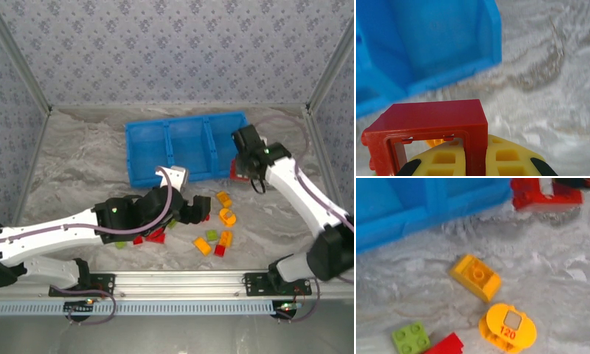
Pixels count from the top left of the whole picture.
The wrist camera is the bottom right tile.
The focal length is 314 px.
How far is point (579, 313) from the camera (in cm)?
43.5
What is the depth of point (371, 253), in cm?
36.6
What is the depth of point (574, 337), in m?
0.414
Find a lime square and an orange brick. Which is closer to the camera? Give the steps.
Lime square: pixel (411, 340), depth ≈ 31.9 cm
Orange brick: pixel (475, 277), depth ≈ 38.9 cm
Compare the depths: 31.9 < 38.9
Answer: lime square
